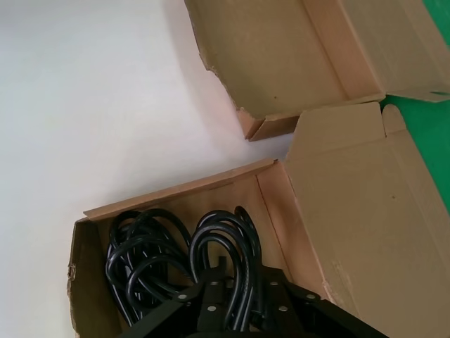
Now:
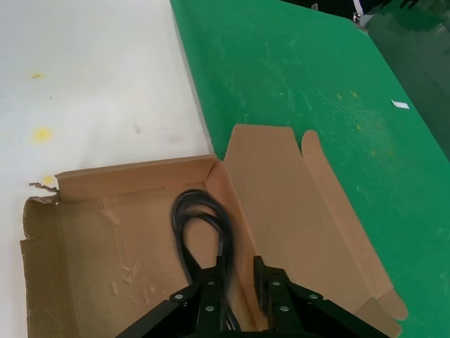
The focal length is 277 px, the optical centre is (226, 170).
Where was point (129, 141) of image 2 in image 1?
out of view
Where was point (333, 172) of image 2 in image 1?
out of view
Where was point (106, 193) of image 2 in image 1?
out of view
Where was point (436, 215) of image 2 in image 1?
out of view
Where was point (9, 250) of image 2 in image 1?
[161, 11]
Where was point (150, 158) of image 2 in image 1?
out of view
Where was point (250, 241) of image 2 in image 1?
[341, 11]
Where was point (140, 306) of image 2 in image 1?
[256, 57]
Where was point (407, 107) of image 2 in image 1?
out of view
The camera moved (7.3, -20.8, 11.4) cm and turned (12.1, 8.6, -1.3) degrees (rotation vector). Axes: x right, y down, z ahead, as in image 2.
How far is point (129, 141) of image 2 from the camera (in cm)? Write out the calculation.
Match in image 1: out of view, so can't triangulate
Depth ≈ 36.2 cm
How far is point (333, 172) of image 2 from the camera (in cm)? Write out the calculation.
Match in image 1: out of view, so can't triangulate
Depth ≈ 46.7 cm
